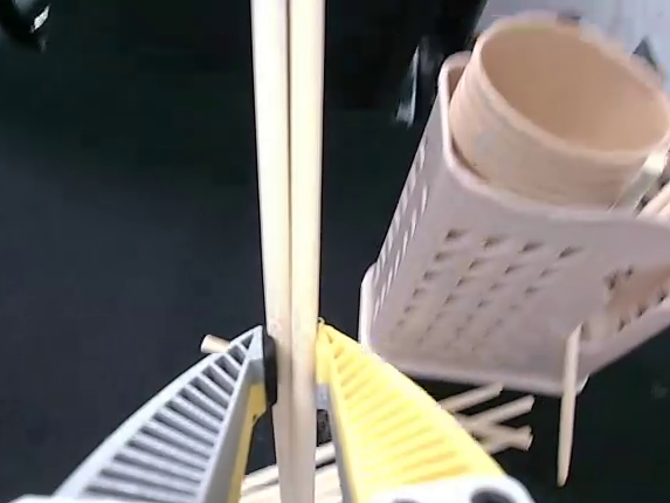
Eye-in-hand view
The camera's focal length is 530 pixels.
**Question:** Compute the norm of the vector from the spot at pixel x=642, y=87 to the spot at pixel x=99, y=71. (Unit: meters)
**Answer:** roughly 0.373 meters

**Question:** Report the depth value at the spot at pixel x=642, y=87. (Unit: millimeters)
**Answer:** roughly 204 millimeters

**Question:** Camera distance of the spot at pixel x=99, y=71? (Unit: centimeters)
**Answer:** roughly 41.2 centimeters

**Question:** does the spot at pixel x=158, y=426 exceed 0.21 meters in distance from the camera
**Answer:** no

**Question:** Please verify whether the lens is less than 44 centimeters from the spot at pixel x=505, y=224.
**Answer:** yes

